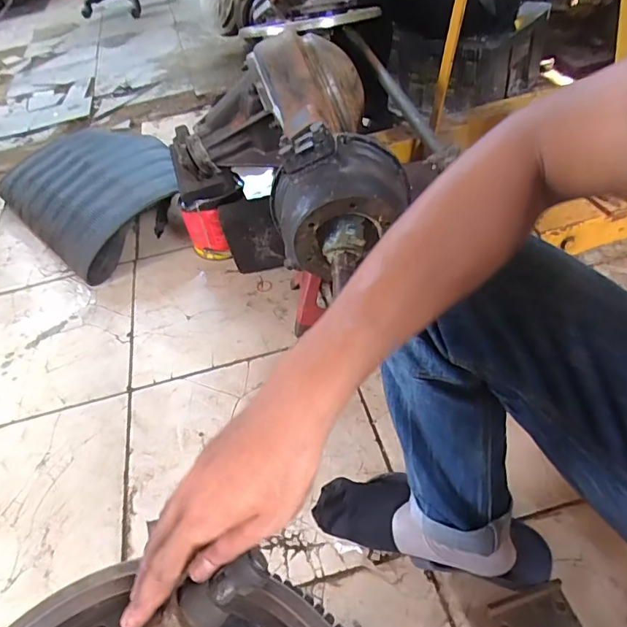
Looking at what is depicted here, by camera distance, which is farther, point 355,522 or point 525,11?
point 525,11

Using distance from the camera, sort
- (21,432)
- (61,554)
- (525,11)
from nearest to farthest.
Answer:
(61,554)
(21,432)
(525,11)

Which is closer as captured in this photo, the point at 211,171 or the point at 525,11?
the point at 211,171

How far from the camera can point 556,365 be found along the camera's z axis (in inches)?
14.21

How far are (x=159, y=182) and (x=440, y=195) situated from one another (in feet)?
3.065

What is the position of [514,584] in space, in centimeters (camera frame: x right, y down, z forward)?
(24.4, 32.8, 58.7)

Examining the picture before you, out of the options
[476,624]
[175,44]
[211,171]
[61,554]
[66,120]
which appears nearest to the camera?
[476,624]

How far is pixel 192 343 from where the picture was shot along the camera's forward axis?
3.117 ft

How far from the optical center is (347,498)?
64.6cm

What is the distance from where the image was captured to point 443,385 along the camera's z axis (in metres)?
0.415

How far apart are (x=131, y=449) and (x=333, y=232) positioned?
1.645 ft

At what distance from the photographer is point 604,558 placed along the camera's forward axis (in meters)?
0.617

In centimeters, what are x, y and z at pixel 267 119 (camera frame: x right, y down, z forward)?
(-8.0, -33.7, 83.2)

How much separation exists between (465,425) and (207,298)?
70.3 cm

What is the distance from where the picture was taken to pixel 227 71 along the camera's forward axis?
1.802m

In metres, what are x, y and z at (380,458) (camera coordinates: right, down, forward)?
(0.104, 0.224, 0.748)

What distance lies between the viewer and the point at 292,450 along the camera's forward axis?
27.9 centimetres

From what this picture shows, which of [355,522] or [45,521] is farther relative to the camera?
[45,521]

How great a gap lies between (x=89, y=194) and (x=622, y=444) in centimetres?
115.4

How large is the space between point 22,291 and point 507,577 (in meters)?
1.115

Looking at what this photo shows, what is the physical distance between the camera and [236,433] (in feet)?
0.958

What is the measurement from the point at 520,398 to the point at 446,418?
0.276 ft

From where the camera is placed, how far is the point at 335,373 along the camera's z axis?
28.8cm
